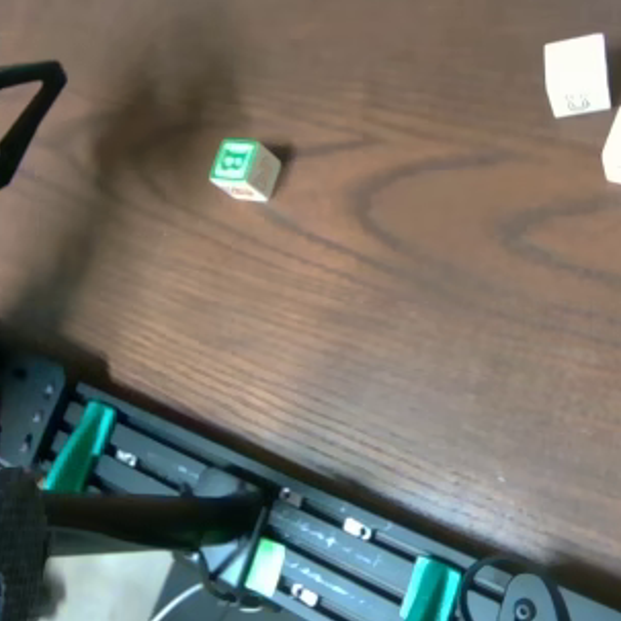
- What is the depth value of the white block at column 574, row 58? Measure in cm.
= 34.6
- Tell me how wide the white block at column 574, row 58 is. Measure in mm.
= 30
